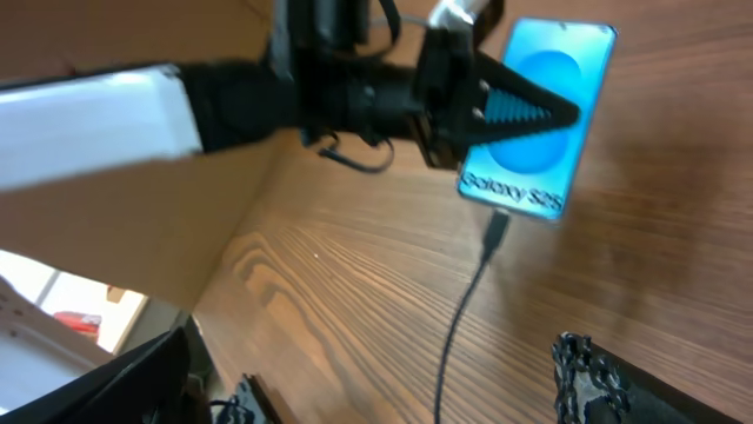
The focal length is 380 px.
Q1. Side offset from my fingertips to the teal-screened phone at pixel (x=535, y=171), in cm?
A1. 10.4 centimetres right

Q2. How much approach distance remains between the fingertips and the teal-screened phone at pixel (x=535, y=171), in cm?
A2. 16.3 centimetres

